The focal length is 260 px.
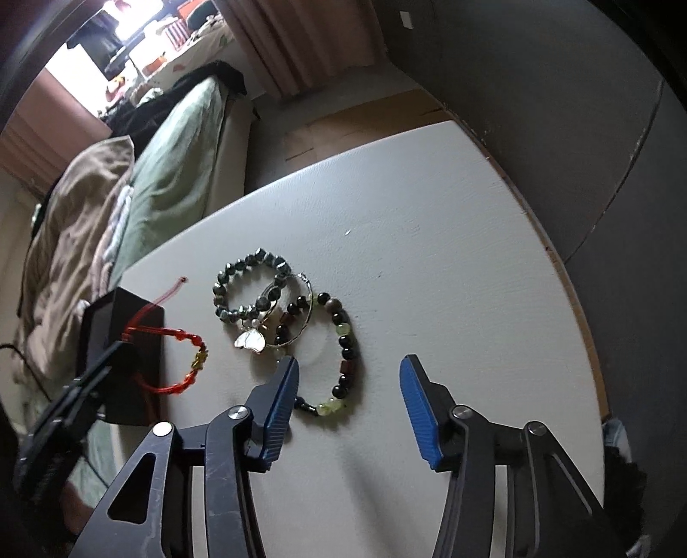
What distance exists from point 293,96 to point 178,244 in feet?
4.621

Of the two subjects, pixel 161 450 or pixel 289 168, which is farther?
pixel 289 168

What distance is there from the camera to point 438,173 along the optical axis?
0.166 metres

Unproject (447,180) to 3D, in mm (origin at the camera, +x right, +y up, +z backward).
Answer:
(69, 80, -162)

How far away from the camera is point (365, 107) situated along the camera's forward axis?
0.929m

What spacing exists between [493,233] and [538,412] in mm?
105

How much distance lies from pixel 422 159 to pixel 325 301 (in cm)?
12.8

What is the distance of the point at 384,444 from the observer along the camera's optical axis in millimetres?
121

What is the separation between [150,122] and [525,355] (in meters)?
1.066

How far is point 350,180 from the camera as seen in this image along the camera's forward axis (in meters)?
0.189

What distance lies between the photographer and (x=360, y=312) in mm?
152

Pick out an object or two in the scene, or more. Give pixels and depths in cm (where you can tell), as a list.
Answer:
- white butterfly charm (250, 341): 15.6 cm
- red cord bracelet (180, 365)
- table (430, 223): 15.6 cm
- multicolour bead bracelet (344, 356)

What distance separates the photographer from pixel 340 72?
105.4 cm

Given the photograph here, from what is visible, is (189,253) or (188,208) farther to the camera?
(188,208)

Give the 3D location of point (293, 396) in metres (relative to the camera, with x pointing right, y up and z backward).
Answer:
(-0.022, -0.042, -0.103)

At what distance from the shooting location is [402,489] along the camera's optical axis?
10.9 cm

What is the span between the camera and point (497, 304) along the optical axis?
0.126m
